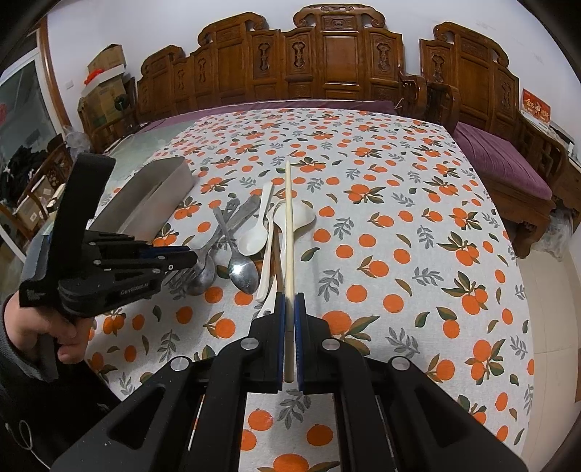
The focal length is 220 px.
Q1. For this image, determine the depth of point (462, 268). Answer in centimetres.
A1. 20.7

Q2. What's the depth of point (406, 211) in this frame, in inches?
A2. 10.8

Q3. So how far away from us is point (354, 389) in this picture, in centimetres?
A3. 5.5

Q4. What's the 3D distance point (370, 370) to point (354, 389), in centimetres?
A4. 1.6

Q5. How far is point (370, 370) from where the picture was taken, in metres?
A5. 0.068

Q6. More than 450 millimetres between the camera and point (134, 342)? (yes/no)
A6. No

